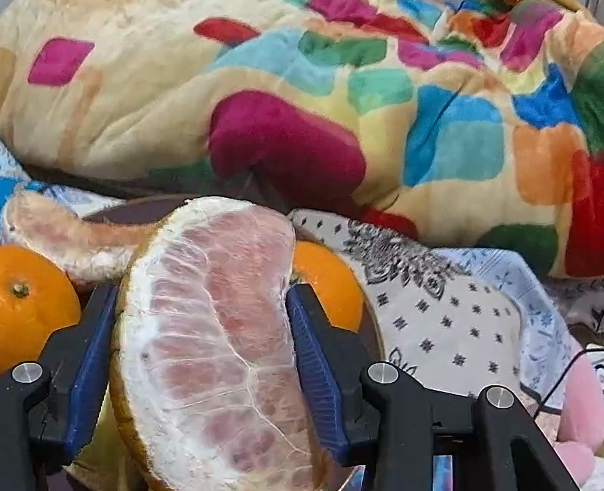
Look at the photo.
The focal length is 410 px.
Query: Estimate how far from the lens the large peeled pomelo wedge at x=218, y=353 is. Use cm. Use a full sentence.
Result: The z-distance from the camera to the large peeled pomelo wedge at x=218, y=353 is 9.9 cm.
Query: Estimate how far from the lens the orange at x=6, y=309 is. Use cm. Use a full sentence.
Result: The z-distance from the camera to the orange at x=6, y=309 is 12.3 cm.
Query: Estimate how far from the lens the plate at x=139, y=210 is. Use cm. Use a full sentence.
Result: The z-distance from the camera to the plate at x=139, y=210 is 22.4 cm.
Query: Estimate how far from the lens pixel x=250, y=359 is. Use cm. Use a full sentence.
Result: The z-distance from the camera to pixel x=250, y=359 is 10.2 cm.
